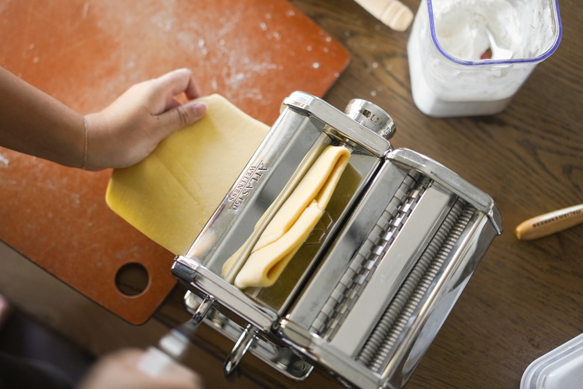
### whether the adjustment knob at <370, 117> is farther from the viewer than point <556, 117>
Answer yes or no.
No.

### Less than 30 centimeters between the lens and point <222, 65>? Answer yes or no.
No.

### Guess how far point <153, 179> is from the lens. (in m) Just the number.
0.516

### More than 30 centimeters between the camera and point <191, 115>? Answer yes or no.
Yes.

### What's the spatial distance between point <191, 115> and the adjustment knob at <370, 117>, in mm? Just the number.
210

